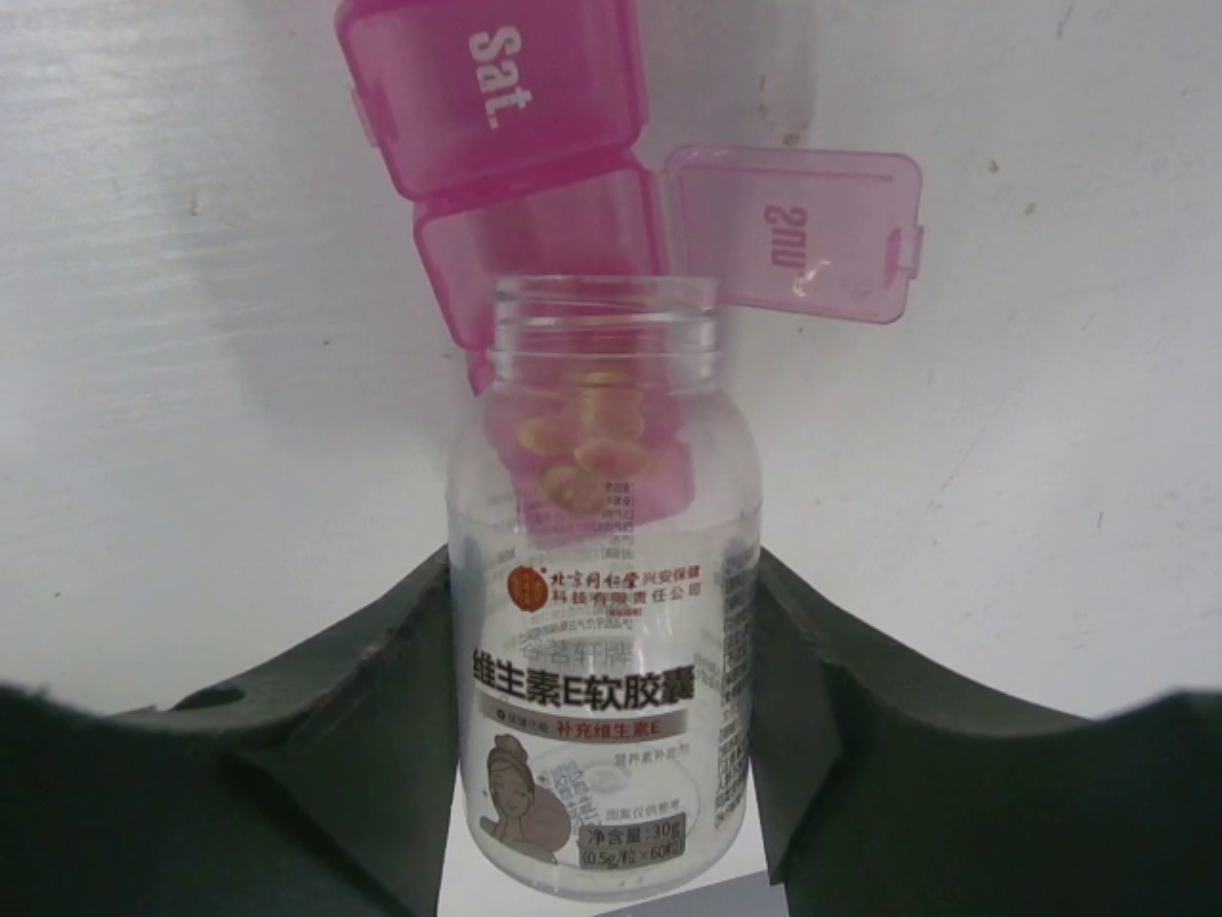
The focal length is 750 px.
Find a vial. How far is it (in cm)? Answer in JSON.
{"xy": [606, 574], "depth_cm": 10.1}
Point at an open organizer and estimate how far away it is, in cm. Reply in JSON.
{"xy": [501, 96], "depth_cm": 10.2}
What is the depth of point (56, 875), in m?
0.041
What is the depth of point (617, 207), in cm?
11.7
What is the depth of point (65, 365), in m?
0.139
